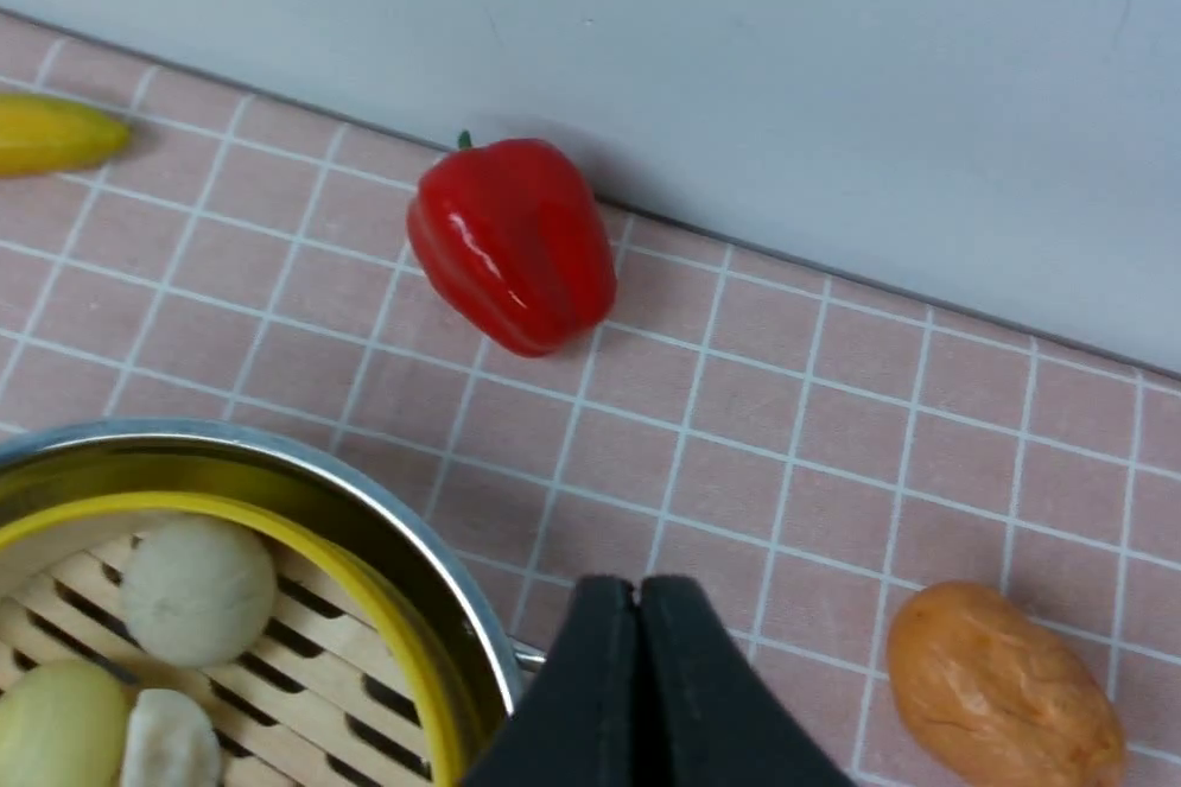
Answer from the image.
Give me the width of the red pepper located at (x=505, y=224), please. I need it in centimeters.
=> roughly 9.1 cm
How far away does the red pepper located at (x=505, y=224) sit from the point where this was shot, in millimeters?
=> roughly 424 mm
